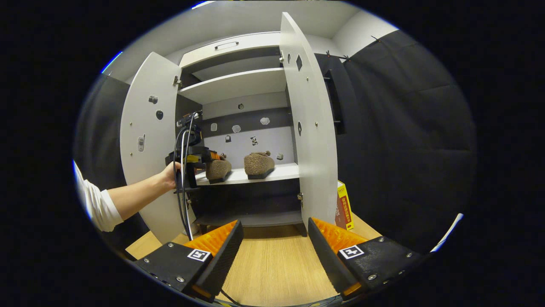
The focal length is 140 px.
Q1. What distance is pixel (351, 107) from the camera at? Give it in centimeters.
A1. about 83.2 cm

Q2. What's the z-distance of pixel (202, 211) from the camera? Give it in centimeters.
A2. about 55.7 cm

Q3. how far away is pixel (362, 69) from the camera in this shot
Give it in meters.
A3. about 0.665 m

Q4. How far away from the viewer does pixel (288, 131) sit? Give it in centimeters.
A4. about 71.4 cm

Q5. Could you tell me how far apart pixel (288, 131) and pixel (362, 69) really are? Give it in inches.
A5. about 34.8 in

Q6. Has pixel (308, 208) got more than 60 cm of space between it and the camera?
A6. nope

